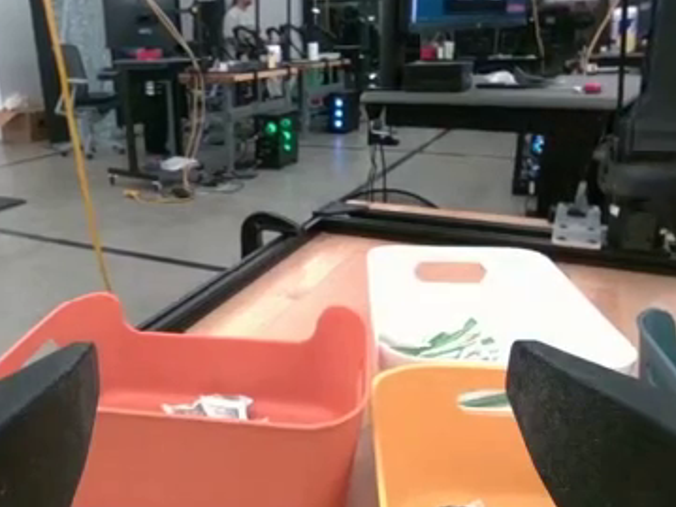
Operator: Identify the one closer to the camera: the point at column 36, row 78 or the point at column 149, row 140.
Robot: The point at column 149, row 140
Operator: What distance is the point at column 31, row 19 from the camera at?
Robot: 4.54 m
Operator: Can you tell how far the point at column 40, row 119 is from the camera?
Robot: 4.45 m
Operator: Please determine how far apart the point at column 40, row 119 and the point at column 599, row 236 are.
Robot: 4.62 m
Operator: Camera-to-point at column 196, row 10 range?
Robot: 3.87 m
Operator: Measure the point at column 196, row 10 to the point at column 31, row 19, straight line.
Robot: 1.69 m
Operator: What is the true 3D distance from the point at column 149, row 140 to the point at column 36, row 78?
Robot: 1.65 m
